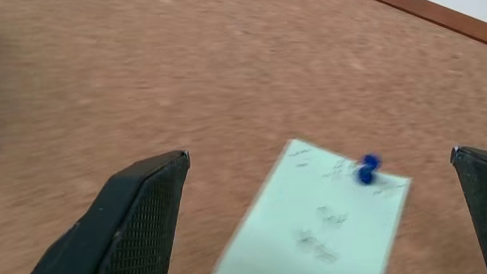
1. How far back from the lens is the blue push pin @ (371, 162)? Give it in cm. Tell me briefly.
Depth: 15.0 centimetres.
